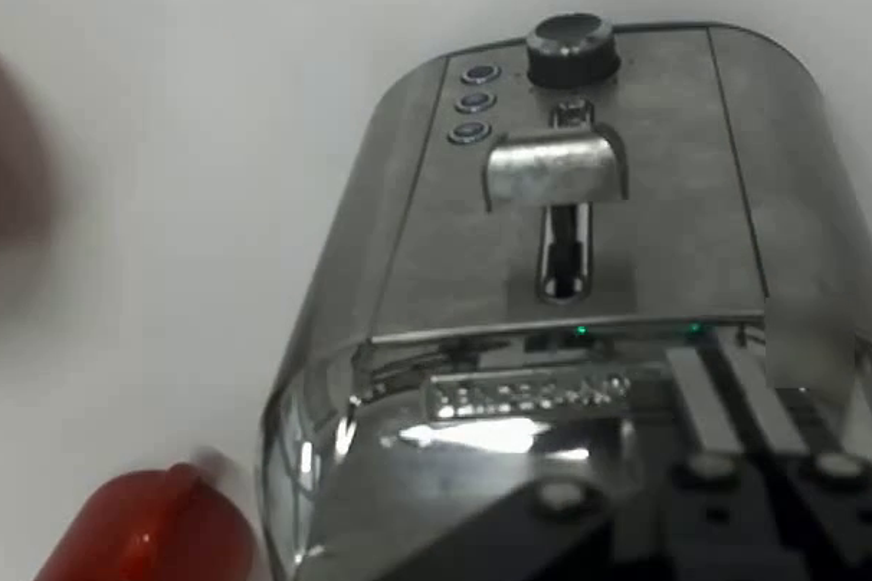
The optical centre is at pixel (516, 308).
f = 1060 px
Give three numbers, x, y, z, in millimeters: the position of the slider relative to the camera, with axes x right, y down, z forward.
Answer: 9, -29, 223
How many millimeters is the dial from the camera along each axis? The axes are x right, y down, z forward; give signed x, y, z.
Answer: 16, -68, 280
